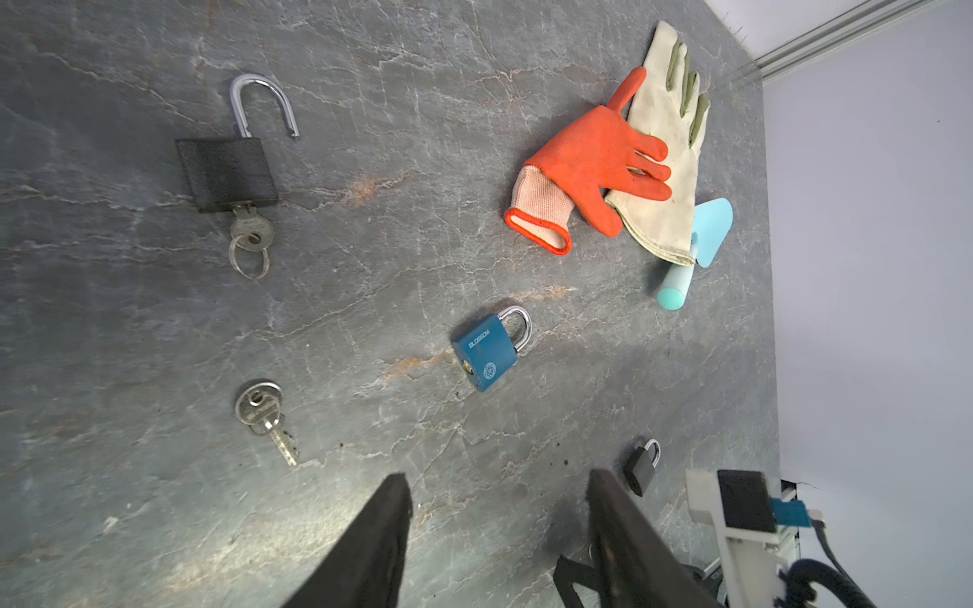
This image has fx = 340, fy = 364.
depth check: the cream glove at pixel [670, 108] vs the larger key, which is farther
The cream glove, by depth.

how far apart the blue padlock at pixel [484, 349] and the cream glove at pixel [670, 108]
Best guess: 13.6 in.

Set the gripper width for the blue padlock: how wide is it?
Best guess: 1.4 in.

Estimate depth: the orange glove at pixel [589, 155].
Its depth is about 10.7 in.

Now find how far the orange glove at pixel [589, 155] is from the larger key at pixel [258, 404].
Around 10.5 in, point to point.

Please tell me the depth of the blue padlock as seen from the camera.
Close to 8.8 in.

